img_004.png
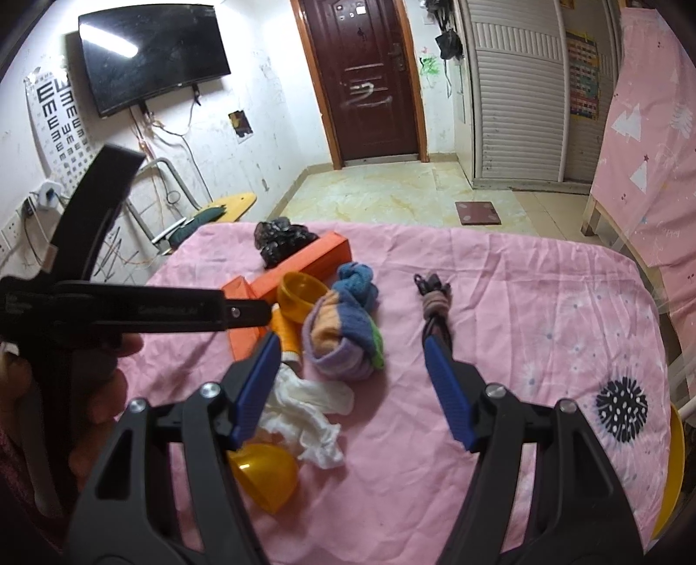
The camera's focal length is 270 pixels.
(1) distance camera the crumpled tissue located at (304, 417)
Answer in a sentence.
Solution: I'd say 13.0 cm.
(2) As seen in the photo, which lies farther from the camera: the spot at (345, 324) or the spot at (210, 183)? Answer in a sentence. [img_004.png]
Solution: The spot at (210, 183) is deeper.
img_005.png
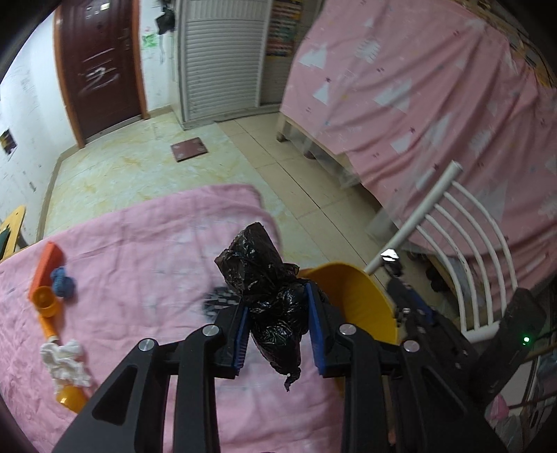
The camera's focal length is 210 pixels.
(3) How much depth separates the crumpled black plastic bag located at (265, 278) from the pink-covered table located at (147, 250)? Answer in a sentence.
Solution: My estimate is 10.8 cm.
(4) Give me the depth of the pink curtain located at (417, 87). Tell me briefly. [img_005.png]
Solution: Around 71.3 cm.
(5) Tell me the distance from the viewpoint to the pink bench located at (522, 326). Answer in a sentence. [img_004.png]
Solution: That's 15.9 cm.
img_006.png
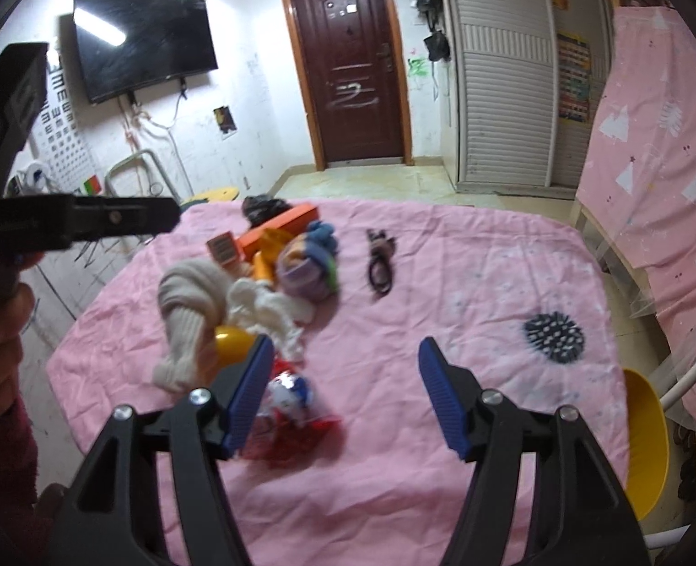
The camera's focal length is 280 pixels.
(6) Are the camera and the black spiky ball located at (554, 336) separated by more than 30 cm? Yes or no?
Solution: no
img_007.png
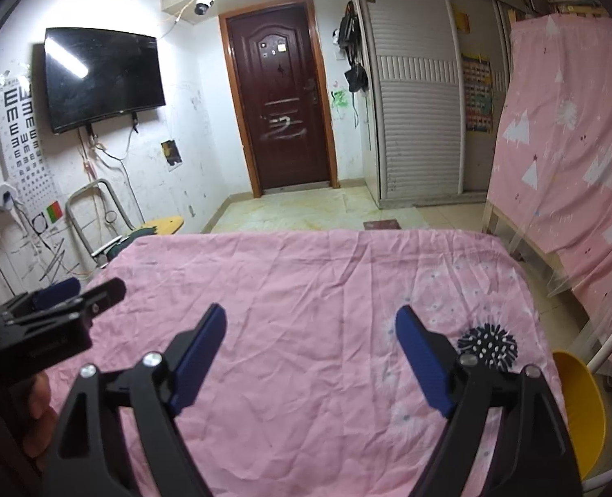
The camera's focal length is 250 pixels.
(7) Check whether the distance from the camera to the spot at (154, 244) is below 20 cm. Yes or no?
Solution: no
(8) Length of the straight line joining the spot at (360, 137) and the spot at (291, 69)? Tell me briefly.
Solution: About 98.1 cm, straight-line.
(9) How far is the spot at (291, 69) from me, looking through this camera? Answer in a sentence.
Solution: Its depth is about 198.9 cm.
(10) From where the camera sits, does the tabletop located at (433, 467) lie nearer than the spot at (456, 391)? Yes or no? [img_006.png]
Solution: no
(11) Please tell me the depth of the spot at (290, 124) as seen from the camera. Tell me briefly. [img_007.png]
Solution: 229.8 cm, roughly.
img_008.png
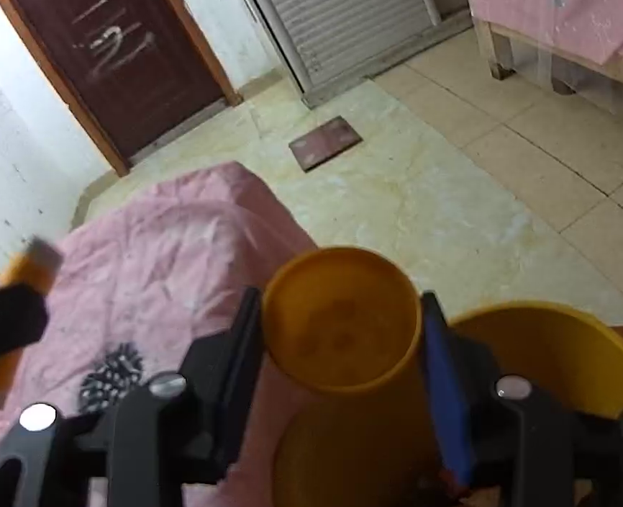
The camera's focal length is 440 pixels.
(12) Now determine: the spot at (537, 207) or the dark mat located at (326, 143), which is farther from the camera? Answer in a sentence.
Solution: The dark mat located at (326, 143) lies farther out.
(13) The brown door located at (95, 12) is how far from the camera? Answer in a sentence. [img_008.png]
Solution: The camera is 202.8 cm from the brown door located at (95, 12).
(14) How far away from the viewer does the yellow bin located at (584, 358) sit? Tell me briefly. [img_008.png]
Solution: About 24.8 cm from the camera.
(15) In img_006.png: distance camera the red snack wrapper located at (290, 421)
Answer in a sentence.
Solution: It's roughly 13.3 cm from the lens.
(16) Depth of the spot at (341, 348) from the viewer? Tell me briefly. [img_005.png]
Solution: Depth: 7.0 cm.
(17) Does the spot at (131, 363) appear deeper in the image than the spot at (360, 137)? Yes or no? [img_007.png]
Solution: no
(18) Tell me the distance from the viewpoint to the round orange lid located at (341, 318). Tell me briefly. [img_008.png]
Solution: Roughly 11.6 cm.
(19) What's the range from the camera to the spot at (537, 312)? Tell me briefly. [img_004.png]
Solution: About 16.2 cm from the camera.
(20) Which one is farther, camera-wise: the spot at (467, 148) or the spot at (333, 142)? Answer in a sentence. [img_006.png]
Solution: I'd go with the spot at (333, 142).
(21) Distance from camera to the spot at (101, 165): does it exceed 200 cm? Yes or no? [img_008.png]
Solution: yes
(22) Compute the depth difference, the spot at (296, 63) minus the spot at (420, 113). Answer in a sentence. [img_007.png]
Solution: The gap is 38.9 cm.
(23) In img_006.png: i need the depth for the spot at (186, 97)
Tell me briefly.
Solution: Roughly 110.2 cm from the viewpoint.
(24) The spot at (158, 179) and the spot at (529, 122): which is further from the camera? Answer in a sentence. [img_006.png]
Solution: My answer is the spot at (529, 122).
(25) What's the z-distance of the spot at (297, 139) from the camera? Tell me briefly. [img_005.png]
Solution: 157.6 cm or so.
